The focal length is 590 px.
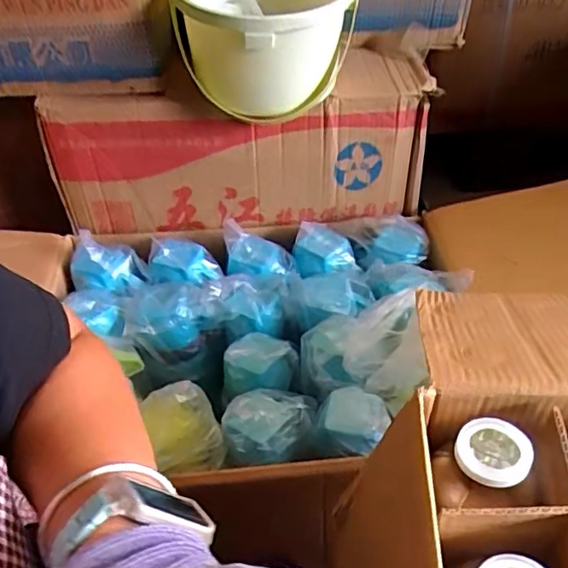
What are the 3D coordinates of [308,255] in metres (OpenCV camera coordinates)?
(0.037, -0.040, 0.877)

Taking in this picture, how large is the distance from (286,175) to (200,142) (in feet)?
0.434

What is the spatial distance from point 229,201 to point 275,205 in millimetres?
70

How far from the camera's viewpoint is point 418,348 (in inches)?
26.68

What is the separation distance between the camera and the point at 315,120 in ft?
2.752

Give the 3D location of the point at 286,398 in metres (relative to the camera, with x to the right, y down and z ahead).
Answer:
(0.004, 0.139, 0.694)

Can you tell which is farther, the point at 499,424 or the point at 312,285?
the point at 312,285

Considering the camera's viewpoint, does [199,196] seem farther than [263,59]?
Yes

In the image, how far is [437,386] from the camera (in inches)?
18.03

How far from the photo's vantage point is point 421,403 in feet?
1.462

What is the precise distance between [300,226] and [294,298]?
5.78 inches

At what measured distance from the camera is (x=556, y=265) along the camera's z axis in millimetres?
872

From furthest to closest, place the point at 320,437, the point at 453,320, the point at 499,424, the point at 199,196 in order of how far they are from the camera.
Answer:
the point at 199,196 > the point at 320,437 > the point at 453,320 > the point at 499,424

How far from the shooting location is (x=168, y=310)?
0.805m

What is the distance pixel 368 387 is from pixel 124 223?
476mm

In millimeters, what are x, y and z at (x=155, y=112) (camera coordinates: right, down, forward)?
(-173, -229, 834)

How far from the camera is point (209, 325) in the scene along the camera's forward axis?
79.8 cm

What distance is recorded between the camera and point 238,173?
89.2 centimetres

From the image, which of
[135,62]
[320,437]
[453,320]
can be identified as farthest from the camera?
[135,62]

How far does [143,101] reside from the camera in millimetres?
838

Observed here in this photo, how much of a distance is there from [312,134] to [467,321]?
406 millimetres

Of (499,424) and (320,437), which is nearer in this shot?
(499,424)

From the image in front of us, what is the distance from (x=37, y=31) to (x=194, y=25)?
0.688 ft
